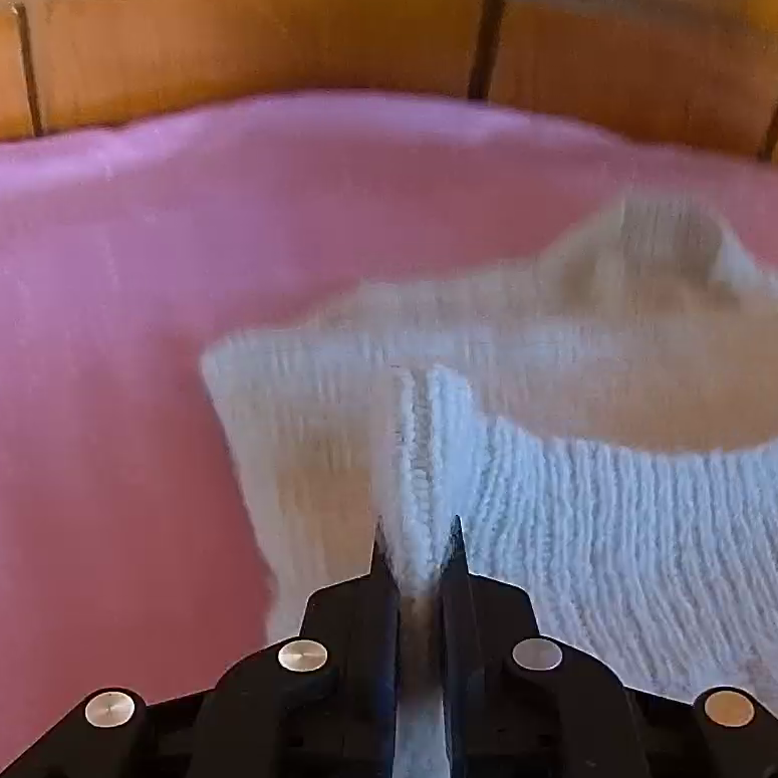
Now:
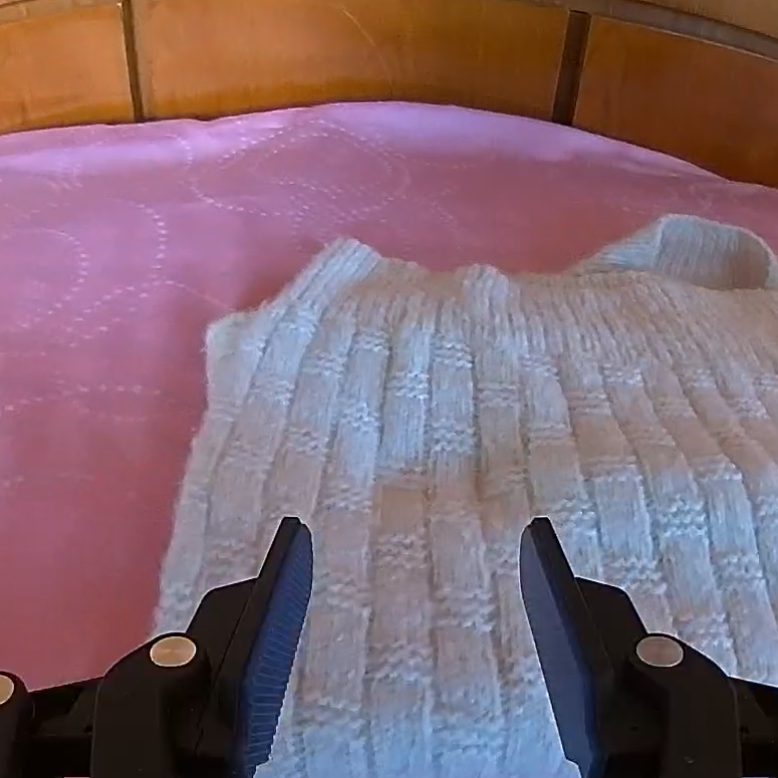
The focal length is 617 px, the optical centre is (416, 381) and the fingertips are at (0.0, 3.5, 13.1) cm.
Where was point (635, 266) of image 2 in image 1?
[600, 252]
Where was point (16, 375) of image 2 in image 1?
out of view
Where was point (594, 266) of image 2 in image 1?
[565, 257]
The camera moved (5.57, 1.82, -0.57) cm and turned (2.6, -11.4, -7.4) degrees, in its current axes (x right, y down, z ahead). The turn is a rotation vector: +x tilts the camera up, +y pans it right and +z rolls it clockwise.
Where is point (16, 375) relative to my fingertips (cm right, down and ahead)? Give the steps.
In image 1: out of view, so can't triangulate
Depth by eye ≈ 25.4 cm
Right of the camera ≈ -19.4 cm
Down from the camera ≈ -0.3 cm
Offset = (right, down, depth) - fingertips = (-19.4, -0.3, 25.4) - (0.0, 3.5, 13.1) = (-19.4, -3.8, 12.3) cm
Would the fingertips close on that exact spot? no
